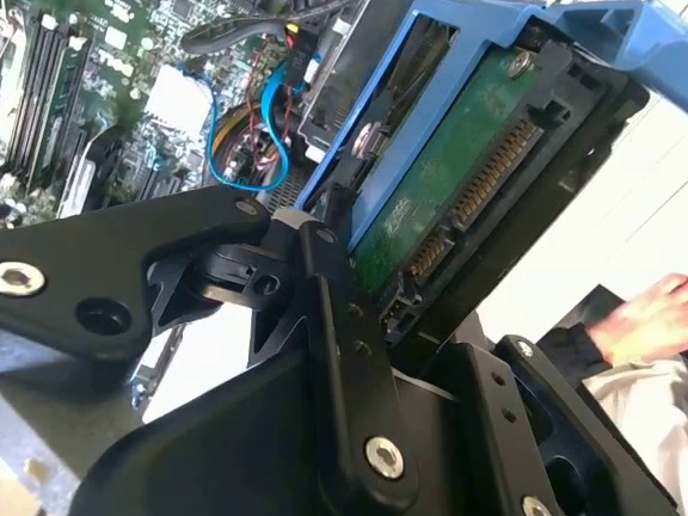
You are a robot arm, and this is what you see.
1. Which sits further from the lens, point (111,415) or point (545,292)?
Point (545,292)
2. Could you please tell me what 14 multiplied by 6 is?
14 multiplied by 6 is 84.
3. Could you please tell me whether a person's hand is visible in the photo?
Yes, a person's hand is visible at the right side.
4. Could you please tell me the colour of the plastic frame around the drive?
Blue
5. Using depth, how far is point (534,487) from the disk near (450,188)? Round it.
~6 centimeters
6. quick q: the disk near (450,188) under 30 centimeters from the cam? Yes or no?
Yes
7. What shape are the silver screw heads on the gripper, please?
Round
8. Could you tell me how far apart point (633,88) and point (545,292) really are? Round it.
~45 centimeters
